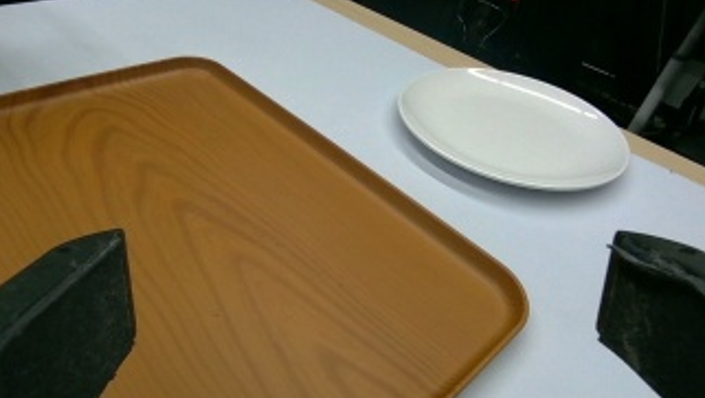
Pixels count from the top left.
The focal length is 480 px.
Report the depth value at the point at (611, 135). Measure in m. around 0.44 meters
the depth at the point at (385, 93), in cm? around 48 centimeters
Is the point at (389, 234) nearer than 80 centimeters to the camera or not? yes
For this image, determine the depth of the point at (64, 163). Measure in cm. around 32 centimeters
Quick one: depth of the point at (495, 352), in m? around 0.25 meters
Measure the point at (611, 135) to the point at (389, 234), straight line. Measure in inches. around 10 inches
